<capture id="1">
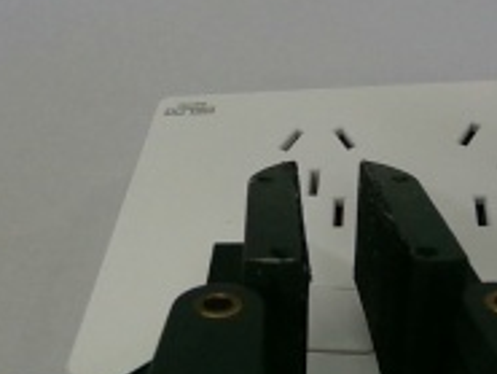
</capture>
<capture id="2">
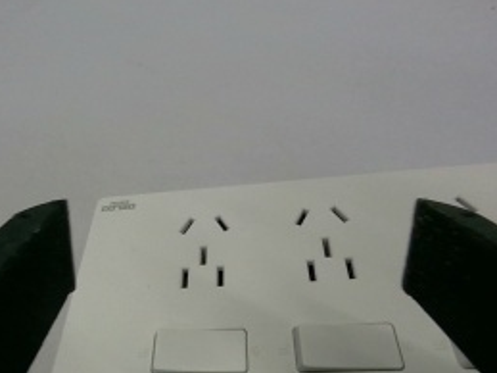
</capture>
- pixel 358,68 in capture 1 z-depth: 20 cm
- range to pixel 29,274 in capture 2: 7 cm
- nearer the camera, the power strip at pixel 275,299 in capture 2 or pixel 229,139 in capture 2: The power strip at pixel 275,299 in capture 2
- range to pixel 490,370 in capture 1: 6 cm
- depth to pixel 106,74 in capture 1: 22 cm
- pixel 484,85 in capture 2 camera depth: 24 cm
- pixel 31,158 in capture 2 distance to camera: 23 cm
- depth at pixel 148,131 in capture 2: 24 cm
